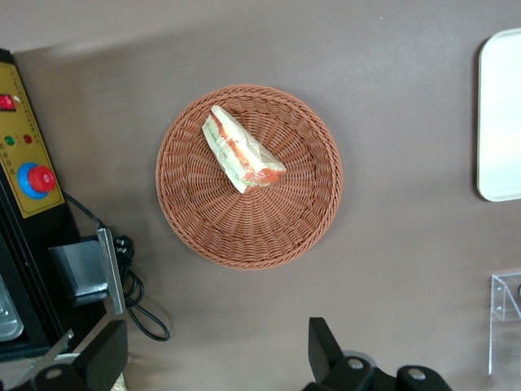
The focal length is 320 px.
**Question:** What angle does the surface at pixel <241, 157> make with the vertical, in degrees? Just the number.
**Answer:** 56

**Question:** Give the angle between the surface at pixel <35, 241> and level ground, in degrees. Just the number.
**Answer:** 86

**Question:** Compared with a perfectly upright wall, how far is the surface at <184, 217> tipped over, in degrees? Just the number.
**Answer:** 37

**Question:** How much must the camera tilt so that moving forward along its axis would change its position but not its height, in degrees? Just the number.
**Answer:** 77

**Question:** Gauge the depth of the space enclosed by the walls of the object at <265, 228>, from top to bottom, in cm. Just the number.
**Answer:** 4.3

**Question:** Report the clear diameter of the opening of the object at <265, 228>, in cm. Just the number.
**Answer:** 27.5

